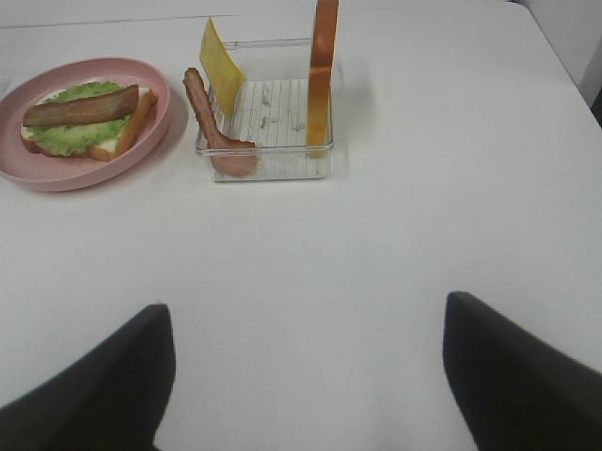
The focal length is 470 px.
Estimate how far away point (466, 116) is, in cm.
52.2
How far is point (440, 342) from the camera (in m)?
0.36
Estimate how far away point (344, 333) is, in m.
0.37
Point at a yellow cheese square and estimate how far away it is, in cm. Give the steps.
Location: (221, 66)
Edges: (206, 27), (235, 102)
Size in pixels = sqrt((235 - 206)^2 + (102 - 27)^2) = 80 px
Actual size ≈ 8.9 cm
Depth = focal length * actual size / size in pixels = 470 * 8.9 / 80 = 52.3 cm
